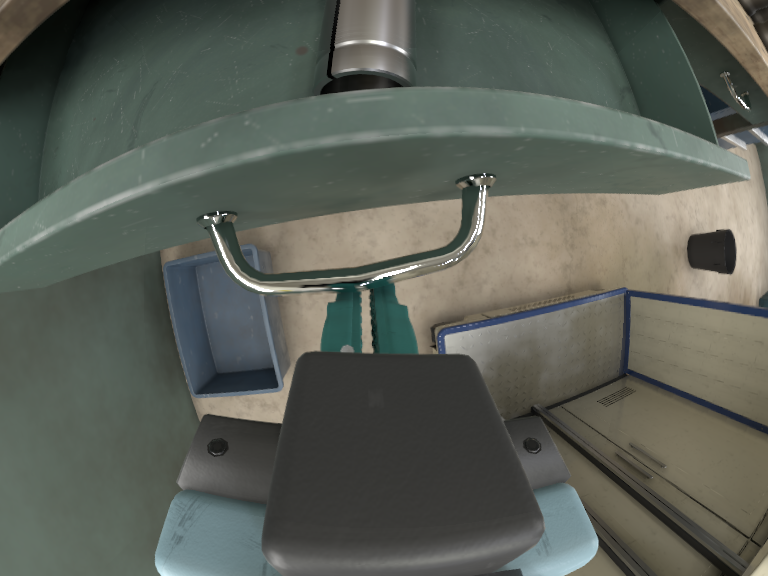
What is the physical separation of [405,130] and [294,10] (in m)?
0.21

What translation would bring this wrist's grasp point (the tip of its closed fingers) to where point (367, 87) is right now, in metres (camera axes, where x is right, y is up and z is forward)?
(-0.001, 0.132, 0.006)

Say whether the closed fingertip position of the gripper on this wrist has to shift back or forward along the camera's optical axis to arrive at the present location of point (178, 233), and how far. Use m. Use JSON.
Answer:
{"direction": "back", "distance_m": 0.025}

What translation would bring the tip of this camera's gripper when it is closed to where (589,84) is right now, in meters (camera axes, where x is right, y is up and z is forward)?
(0.203, 0.188, 0.028)

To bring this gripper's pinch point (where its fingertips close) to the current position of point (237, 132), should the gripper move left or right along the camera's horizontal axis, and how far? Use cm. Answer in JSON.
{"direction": "left", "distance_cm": 3.2}

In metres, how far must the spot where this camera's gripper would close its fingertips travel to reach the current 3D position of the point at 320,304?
0.79

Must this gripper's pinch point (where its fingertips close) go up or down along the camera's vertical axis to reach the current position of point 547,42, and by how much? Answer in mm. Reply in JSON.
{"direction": "up", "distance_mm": 224}

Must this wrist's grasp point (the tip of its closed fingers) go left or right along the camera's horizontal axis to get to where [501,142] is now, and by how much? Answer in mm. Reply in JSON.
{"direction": "right", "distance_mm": 49}

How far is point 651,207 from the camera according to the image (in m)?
1.04

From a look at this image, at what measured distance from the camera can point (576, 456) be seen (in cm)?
58.0

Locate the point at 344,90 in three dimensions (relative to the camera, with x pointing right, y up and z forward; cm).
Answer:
(-2.6, 12.9, 17.0)

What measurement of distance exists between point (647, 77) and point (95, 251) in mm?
476

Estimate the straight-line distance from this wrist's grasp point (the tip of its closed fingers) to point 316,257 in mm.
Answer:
780

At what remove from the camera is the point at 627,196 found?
1021 millimetres

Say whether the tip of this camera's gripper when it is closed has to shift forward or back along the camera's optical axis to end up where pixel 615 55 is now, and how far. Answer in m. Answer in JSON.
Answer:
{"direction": "forward", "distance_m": 0.029}

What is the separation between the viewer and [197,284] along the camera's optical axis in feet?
2.88

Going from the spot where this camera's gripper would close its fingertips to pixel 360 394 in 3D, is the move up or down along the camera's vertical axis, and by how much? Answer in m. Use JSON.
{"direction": "down", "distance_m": 0.017}

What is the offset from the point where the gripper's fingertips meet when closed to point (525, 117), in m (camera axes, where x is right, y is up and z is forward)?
(0.056, 0.053, -0.087)

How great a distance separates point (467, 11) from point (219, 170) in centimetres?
25.8

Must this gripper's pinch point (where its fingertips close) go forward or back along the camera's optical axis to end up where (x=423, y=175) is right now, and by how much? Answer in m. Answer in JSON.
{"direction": "back", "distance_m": 0.043}
